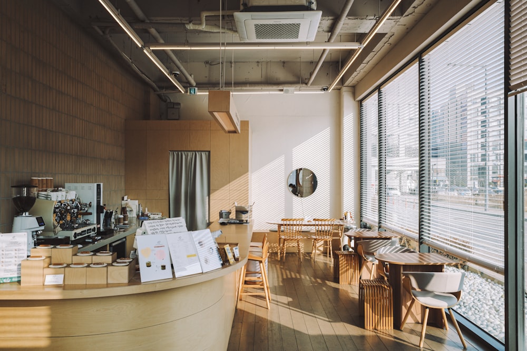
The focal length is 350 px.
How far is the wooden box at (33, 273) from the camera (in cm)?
251.0
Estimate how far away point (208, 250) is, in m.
3.039
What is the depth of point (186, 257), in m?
2.857
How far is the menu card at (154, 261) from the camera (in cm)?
271.3
